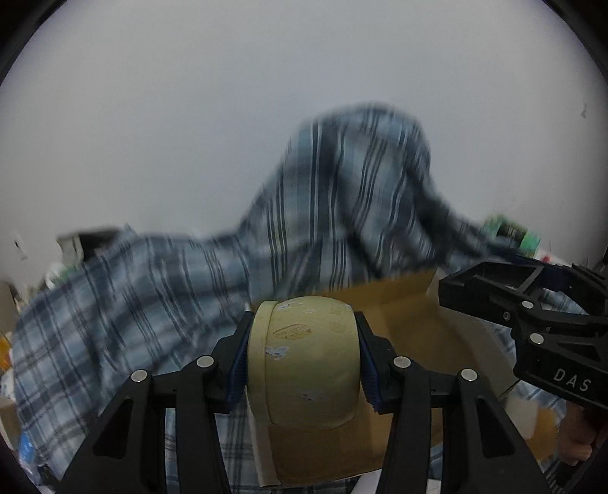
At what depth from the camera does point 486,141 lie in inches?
13.19

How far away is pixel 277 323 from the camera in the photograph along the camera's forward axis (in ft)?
0.309

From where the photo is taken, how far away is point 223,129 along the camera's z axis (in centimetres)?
29.4

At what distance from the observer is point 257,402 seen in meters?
0.081

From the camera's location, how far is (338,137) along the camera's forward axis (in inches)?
7.81

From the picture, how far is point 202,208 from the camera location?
355 mm

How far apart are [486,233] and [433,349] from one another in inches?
7.71

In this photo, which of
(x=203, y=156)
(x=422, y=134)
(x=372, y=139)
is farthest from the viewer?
(x=203, y=156)

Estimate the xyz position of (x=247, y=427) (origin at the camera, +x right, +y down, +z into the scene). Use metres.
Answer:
(-0.051, 0.158, 0.169)

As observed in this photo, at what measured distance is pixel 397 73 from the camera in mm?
267

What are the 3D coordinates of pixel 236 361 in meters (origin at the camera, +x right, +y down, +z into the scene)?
(-0.025, 0.038, 0.077)

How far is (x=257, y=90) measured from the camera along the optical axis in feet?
0.887

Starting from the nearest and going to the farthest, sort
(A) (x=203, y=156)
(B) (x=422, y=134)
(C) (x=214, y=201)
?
(B) (x=422, y=134) → (A) (x=203, y=156) → (C) (x=214, y=201)

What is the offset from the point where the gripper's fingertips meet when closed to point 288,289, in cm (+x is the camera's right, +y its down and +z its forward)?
(-1.7, 0.2, 12.9)

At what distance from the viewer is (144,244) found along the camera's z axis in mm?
256

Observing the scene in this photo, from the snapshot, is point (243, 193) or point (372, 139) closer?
point (372, 139)

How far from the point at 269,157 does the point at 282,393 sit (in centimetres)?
32.4

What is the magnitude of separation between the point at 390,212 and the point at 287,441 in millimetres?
242

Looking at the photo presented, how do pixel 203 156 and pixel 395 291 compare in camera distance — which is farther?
pixel 203 156

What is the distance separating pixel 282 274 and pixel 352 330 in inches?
6.15

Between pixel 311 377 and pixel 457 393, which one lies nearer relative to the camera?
pixel 457 393

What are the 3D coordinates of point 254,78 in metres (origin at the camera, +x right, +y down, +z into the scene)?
(-0.071, -0.256, 0.258)

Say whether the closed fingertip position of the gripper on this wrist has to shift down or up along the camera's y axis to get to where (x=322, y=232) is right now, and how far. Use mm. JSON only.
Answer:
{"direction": "up", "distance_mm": 60}

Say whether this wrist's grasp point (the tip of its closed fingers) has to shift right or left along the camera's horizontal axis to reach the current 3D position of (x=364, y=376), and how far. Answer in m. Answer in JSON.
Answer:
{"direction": "right", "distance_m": 0.025}

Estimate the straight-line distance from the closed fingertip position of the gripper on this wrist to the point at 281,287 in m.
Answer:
0.126

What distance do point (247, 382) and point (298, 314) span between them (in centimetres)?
3.7
